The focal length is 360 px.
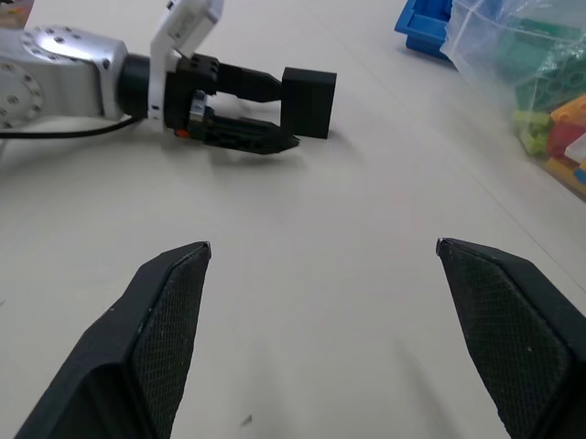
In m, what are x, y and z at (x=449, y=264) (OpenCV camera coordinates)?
(0.044, 0.013, 0.098)

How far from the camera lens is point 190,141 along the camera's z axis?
0.293 m

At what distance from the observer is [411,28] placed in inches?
16.58

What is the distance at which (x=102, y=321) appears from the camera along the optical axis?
63 mm

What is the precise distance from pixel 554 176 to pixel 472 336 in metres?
0.301

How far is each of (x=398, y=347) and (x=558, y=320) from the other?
140 mm

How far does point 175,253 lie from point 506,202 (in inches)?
11.12

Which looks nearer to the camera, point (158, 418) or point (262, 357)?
point (158, 418)

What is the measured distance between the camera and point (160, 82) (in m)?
0.250

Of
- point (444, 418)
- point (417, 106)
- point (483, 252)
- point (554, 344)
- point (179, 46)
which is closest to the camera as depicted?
point (554, 344)

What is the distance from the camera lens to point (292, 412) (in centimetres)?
17.0

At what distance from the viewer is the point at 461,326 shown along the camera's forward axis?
9.1 centimetres

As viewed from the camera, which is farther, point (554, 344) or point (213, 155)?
point (213, 155)

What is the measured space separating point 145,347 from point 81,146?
269mm

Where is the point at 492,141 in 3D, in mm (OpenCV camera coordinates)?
(192, -73, 338)

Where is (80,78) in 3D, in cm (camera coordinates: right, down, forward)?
(-14.1, -9.6, 24.3)

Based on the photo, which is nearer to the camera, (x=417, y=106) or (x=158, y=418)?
(x=158, y=418)

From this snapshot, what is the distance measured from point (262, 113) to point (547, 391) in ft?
0.989

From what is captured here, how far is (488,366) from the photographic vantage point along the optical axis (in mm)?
78

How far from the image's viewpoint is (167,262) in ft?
0.270

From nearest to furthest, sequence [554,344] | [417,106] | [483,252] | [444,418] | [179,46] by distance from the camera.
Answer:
[554,344]
[483,252]
[444,418]
[179,46]
[417,106]

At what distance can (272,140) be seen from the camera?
10.76 inches
